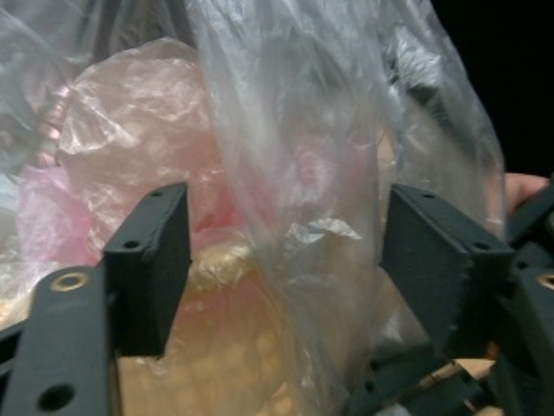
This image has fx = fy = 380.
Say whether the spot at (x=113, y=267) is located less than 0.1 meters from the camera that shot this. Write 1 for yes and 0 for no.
1
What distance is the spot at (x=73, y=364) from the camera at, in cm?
5.3 centimeters.
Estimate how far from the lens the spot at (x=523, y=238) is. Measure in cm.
14.1 centimeters.
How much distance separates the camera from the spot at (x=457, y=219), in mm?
87 millimeters.
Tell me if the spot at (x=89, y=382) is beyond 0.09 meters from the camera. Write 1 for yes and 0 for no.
0
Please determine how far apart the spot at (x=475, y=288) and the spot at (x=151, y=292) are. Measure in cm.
6.4 centimeters.
